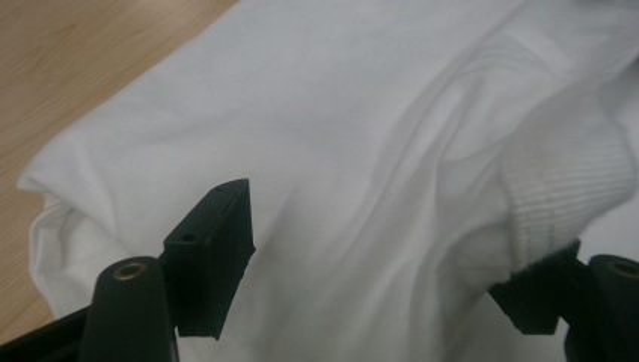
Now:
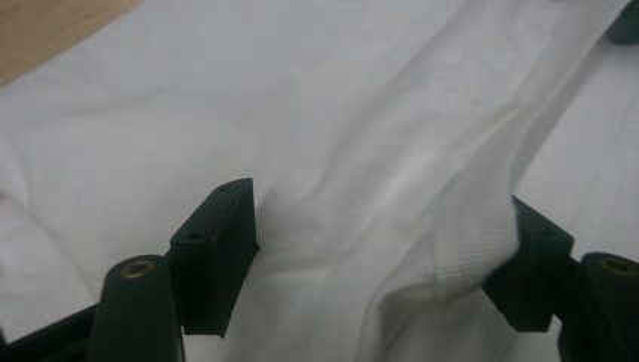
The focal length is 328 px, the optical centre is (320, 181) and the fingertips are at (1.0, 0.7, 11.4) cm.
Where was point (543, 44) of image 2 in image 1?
[596, 42]
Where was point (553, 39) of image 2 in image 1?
[610, 38]
